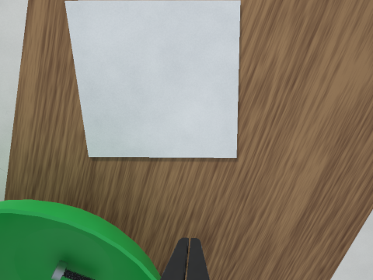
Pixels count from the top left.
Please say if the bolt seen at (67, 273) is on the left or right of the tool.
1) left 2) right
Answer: 1
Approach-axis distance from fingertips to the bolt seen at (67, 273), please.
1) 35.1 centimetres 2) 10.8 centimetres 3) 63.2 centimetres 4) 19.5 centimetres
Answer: 2
